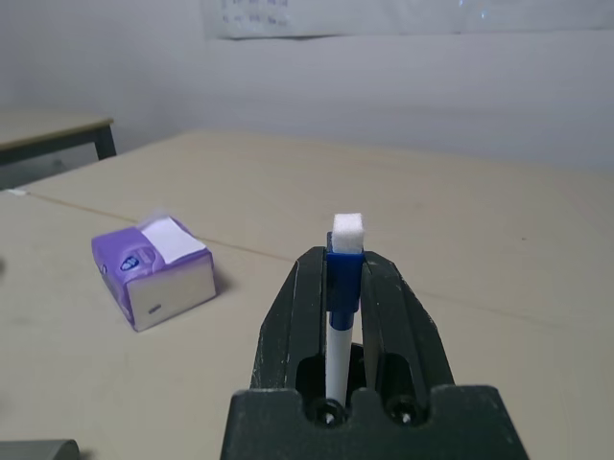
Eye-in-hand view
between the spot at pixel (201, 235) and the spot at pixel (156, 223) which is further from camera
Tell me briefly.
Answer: The spot at pixel (201, 235), I'd say.
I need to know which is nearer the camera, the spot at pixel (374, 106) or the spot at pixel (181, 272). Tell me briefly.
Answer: The spot at pixel (181, 272) is closer.
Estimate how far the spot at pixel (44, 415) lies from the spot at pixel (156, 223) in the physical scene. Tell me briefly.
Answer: approx 221 mm
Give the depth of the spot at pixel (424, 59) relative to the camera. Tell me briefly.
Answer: Somewhere near 1093 mm.
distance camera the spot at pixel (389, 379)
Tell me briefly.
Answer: It's roughly 82 mm from the lens.
